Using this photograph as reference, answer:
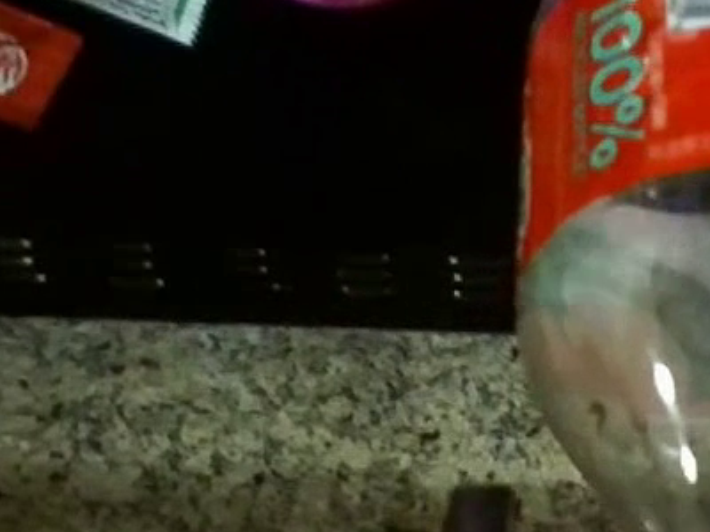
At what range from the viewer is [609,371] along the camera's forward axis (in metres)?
0.186

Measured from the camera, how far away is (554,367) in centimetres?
19.6

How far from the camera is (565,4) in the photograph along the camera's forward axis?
0.227 metres

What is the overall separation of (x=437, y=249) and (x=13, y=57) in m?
0.138

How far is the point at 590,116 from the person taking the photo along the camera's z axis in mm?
204

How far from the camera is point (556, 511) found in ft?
1.711

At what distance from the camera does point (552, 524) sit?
51.8 centimetres

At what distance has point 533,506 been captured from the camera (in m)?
0.524

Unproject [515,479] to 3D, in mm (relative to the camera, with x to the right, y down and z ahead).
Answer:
(65, 88, 533)

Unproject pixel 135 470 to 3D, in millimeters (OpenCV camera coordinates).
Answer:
(-87, 84, 555)

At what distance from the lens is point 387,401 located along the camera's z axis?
564 mm

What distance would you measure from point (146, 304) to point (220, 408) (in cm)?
9.5

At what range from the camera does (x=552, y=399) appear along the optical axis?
0.648ft

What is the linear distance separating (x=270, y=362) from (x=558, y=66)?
1.232ft

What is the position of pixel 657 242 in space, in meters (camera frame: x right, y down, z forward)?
(0.043, -0.004, 0.185)
